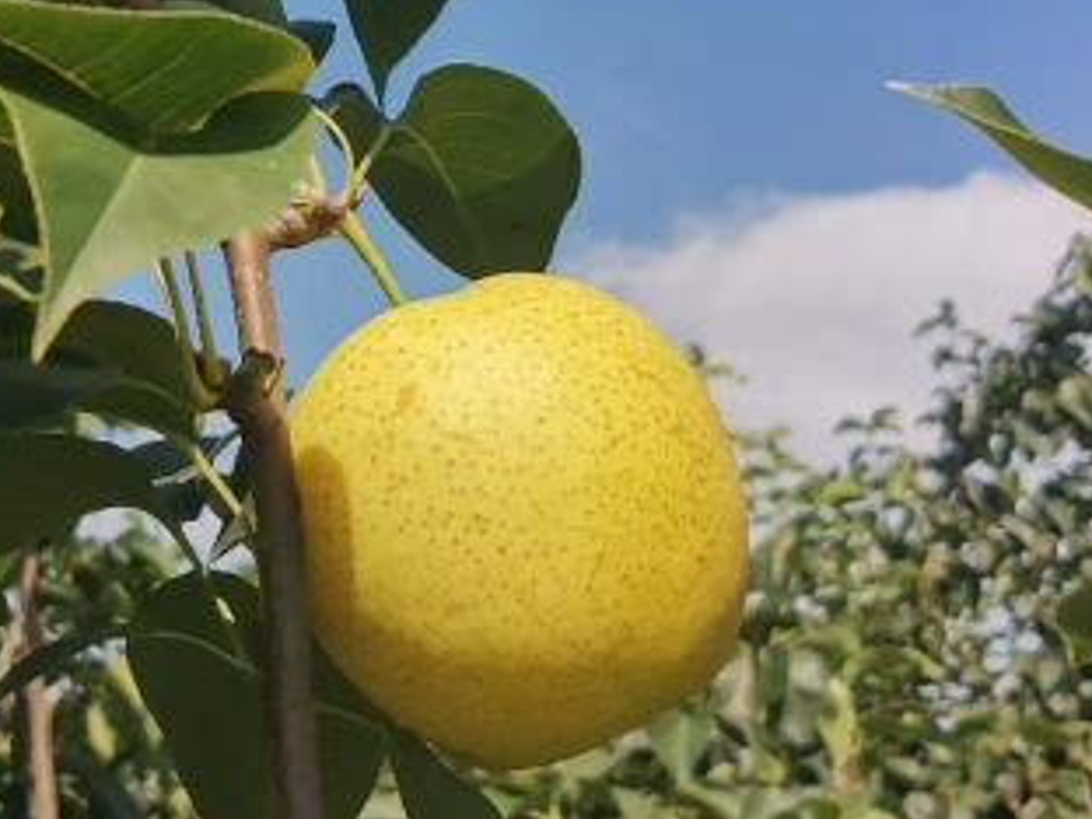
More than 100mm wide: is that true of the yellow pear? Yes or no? No
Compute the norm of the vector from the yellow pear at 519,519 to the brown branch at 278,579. 45mm
